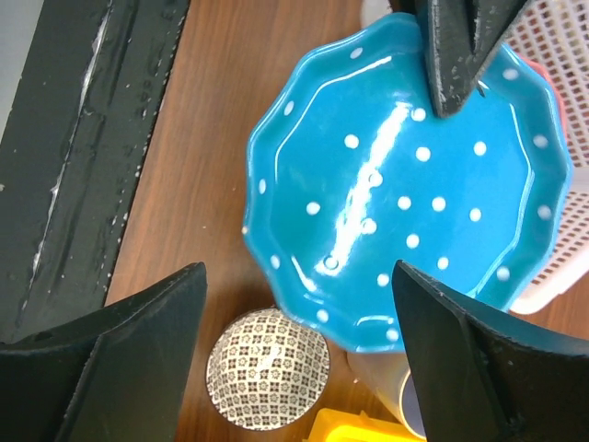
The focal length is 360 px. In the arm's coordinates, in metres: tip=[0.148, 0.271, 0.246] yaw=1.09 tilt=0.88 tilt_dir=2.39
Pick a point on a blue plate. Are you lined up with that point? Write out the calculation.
Blue plate: at (363, 181)
Spot straight below the gripper: (268, 255)
Offset right in the picture ≈ 0.053 m
Offset up in the picture ≈ 0.041 m
Picture right, in the arm's axes = (cos(yaw), sin(yaw)) = (cos(1.09), sin(1.09)) = (0.462, 0.887)
Picture up, in the arm's axes = (-sin(yaw), cos(yaw)) = (-0.887, 0.462)
Move = offset right × picture right + offset up × picture up = 0.053 × (0.462, 0.887) + 0.041 × (-0.887, 0.462) = (-0.012, 0.066) m
New position = tip + move = (0.148, 0.271) + (-0.012, 0.066) = (0.136, 0.337) m
Distance to move = √((-0.012)² + 0.066²) = 0.067 m
Lined up (within 0.02 m)? 0.067 ≥ 0.02, so no
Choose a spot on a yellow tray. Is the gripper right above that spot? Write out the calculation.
Yellow tray: at (334, 425)
Spot straight below the gripper: (268, 255)
Offset right in the picture ≈ 0.094 m
Offset up in the picture ≈ -0.189 m
Picture right, in the arm's axes = (cos(yaw), sin(yaw)) = (cos(1.09), sin(1.09)) = (0.462, 0.887)
Picture up, in the arm's axes = (-sin(yaw), cos(yaw)) = (-0.887, 0.462)
Move = offset right × picture right + offset up × picture up = 0.094 × (0.462, 0.887) + (-0.189) × (-0.887, 0.462) = (0.211, -0.004) m
New position = tip + move = (0.148, 0.271) + (0.211, -0.004) = (0.359, 0.267) m
Distance to move = √(0.211² + (-0.004)²) = 0.211 m
Lined up (within 0.02 m)? 0.211 ≥ 0.02, so no
